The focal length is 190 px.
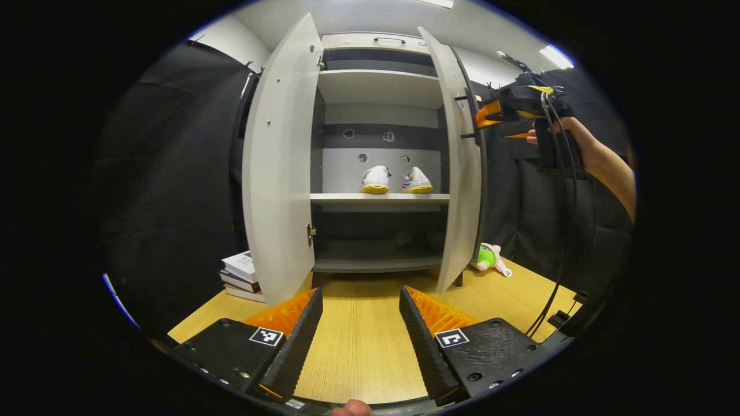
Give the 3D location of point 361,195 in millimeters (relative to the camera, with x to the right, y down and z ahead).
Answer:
(-18, -38, 426)

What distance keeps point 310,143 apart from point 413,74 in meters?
0.380

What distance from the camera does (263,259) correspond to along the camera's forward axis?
0.205 metres

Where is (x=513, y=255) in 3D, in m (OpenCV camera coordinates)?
(1.008, 0.361, 0.959)

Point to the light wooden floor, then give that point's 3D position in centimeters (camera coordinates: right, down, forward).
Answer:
(358,346), at (-2.1, 30.4, 26.6)

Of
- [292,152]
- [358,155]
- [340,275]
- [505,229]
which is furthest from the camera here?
[505,229]

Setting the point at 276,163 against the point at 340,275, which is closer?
the point at 276,163

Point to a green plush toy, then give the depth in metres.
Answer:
(488, 257), 0.510 metres

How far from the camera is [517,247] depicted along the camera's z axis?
0.929 meters

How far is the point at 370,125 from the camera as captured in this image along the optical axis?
25.62 inches

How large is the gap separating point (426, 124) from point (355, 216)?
0.514 meters

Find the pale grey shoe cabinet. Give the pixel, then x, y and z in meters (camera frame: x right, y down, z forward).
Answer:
(378, 87), at (0.033, -0.454, 0.479)

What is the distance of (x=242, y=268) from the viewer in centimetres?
39.4

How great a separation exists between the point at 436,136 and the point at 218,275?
1178 mm

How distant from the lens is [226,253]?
64.4 cm

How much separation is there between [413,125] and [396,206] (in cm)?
38.4

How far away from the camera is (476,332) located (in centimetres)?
6.1

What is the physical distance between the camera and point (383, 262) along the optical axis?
1.472 feet

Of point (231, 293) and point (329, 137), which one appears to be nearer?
point (231, 293)

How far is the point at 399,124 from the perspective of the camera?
655 mm
